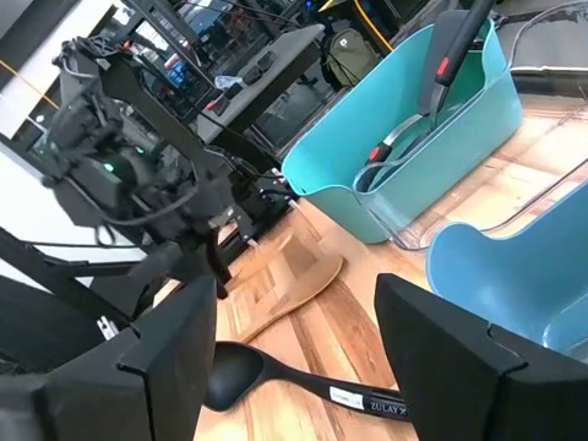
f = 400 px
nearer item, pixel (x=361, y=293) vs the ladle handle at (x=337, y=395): The ladle handle at (x=337, y=395)
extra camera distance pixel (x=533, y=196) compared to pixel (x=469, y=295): 5.4 inches
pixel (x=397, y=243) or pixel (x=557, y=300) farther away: Pixel (x=397, y=243)
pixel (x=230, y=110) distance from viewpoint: 44.5 inches
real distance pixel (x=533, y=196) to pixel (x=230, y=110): 35.2 inches
